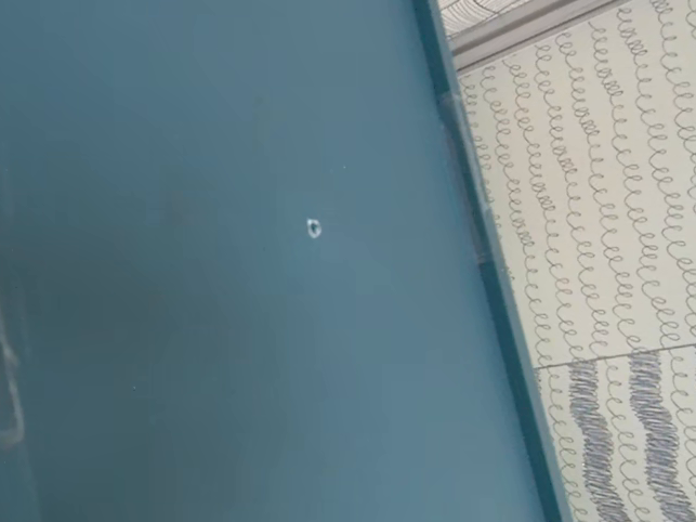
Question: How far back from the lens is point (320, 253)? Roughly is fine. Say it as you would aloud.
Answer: Sixteen centimetres

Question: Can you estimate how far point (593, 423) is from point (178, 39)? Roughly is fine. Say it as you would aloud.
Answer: Seventy-three centimetres

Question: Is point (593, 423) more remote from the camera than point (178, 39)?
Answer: Yes

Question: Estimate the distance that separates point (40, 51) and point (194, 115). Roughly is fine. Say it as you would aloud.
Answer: Three centimetres

